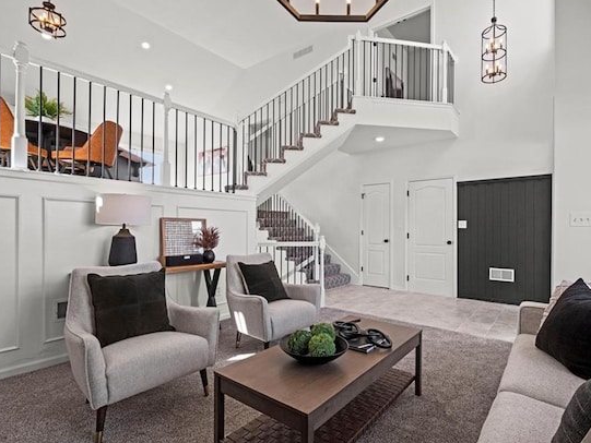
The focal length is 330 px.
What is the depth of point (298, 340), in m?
1.657
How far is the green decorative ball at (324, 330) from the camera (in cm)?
170.2
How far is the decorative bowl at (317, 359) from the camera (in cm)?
160.9
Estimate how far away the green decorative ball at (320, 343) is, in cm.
159.7
